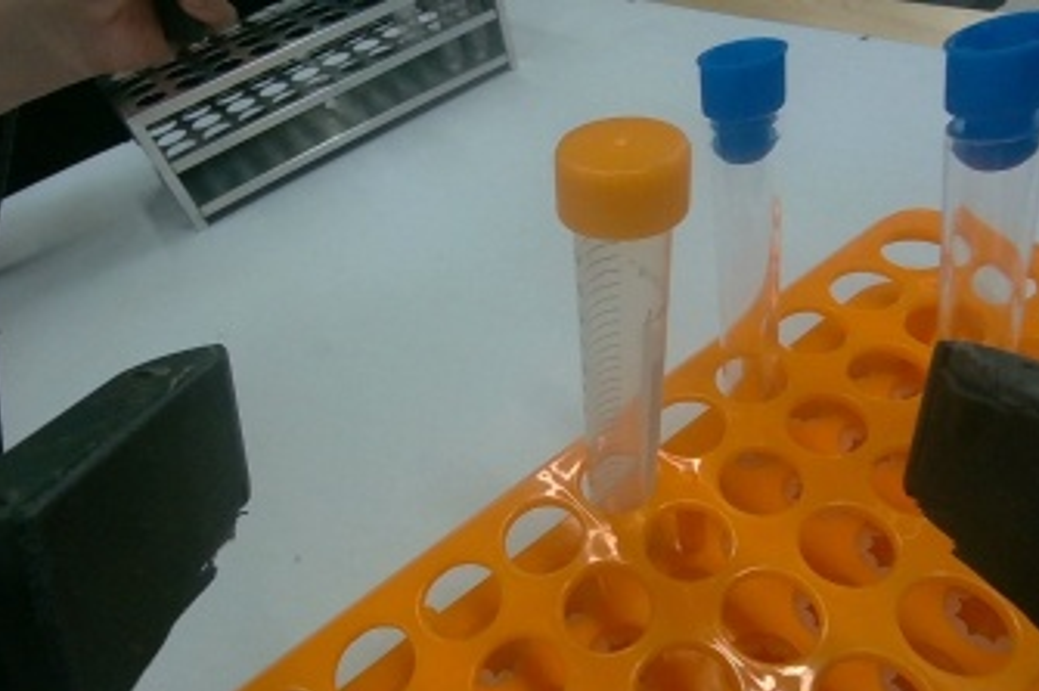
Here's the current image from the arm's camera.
Sliding the blue cap at column 742, row 85 straight sideways in the image until it meets the blue-capped tube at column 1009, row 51, which direction would it travel: left or right?
1. right
2. left
1
To bring the blue cap at column 742, row 85 to the middle of the view, should the viewport pan right or left?
1. right
2. left
1
Would nudging the orange cap at column 621, row 156 rightward in the camera's view give it more room from the blue-capped tube?
1. no
2. yes
1
